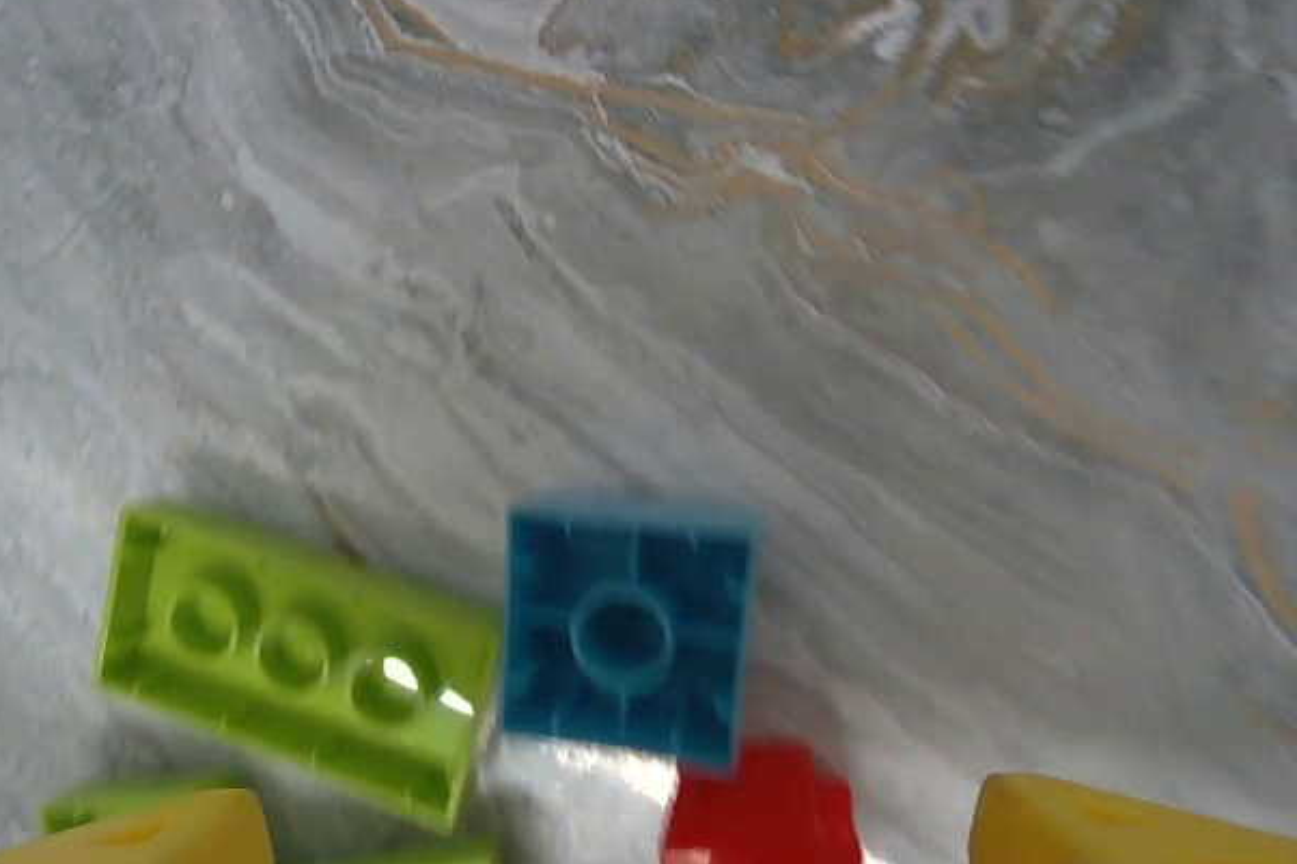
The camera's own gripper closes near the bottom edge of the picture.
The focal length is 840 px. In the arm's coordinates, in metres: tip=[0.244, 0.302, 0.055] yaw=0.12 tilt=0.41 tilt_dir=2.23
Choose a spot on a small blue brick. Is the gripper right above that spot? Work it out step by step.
Small blue brick: at (630, 595)
Where the gripper would land: (644, 769)
Error right in the image: about -0.001 m
Error up in the image: about 0.022 m
Image right, in the arm's axes = (cos(yaw), sin(yaw)) = (cos(0.12), sin(0.12)) = (0.993, 0.120)
Image up, in the arm's axes = (-sin(yaw), cos(yaw)) = (-0.120, 0.993)
Move = error right * image right + error up * image up = -0.001 * (0.993, 0.120) + 0.022 * (-0.120, 0.993) = (-0.004, 0.022) m
Goal = tip + move = (0.244, 0.302) + (-0.004, 0.022) = (0.240, 0.324) m
Length of the move = sqrt((-0.004)^2 + 0.022^2) = 0.022 m
Lined up (within 0.02 m)? 0.022 >= 0.02, so no
